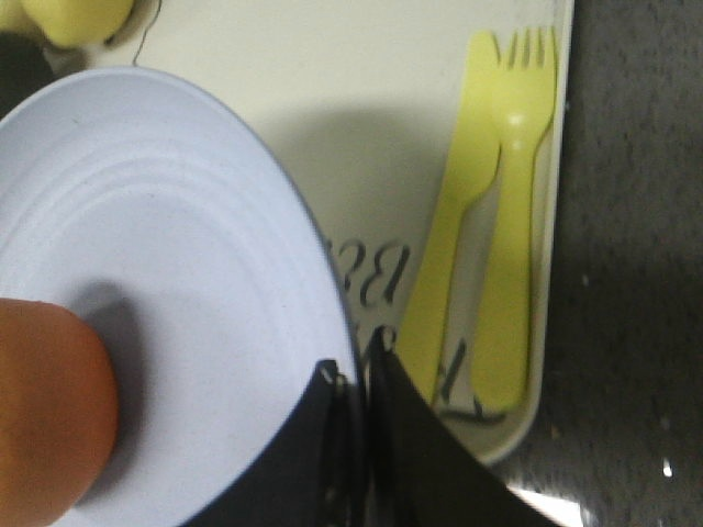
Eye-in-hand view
<question>Which is closest to the camera between the point at (280, 242) and the point at (460, 40)?</question>
<answer>The point at (280, 242)</answer>
<question>Which is closest to the camera between the point at (133, 249) and the point at (455, 290)?</question>
<answer>The point at (133, 249)</answer>
<question>Which is closest to the camera between the point at (152, 94) and the point at (446, 395)?</question>
<answer>The point at (152, 94)</answer>
<question>Tell me how far into the scene the point at (52, 213) sits, measured from the camera.</question>
<answer>About 18.5 cm</answer>
